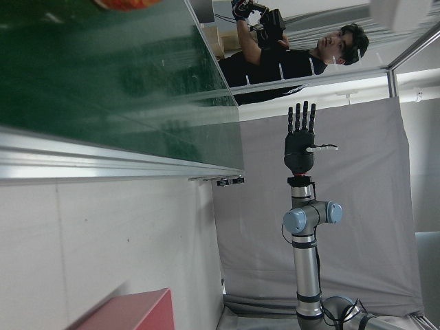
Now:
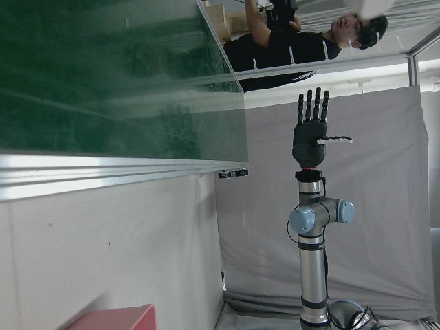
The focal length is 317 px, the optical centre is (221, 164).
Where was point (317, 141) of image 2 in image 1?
[306, 149]
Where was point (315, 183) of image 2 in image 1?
[305, 188]
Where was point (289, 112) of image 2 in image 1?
[280, 123]
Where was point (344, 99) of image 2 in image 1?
[330, 110]
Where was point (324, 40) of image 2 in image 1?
[310, 57]
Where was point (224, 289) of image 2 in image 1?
[224, 292]
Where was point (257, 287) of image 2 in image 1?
[255, 290]
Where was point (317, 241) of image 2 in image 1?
[309, 240]
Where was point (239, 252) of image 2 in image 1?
[237, 257]
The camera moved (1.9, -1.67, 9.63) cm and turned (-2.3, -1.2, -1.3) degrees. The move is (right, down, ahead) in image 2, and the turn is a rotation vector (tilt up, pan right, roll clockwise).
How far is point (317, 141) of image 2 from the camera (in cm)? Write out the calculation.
Match in image 1: (306, 149)
Lens distortion: small
Without the rotation = (306, 149) rotated by (2.3, 1.2, 1.3) degrees = (314, 138)
Shift in x = 314 − 317 = -3 px, too small to triangulate
Depth by eye ≈ 103.6 cm
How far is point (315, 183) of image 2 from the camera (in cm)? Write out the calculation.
Match in image 1: (305, 188)
Lens distortion: small
Without the rotation = (305, 188) rotated by (2.3, 1.2, 1.3) degrees = (312, 177)
Shift in y = 177 − 183 = -6 px, too small to triangulate
Depth by eye ≈ 105.7 cm
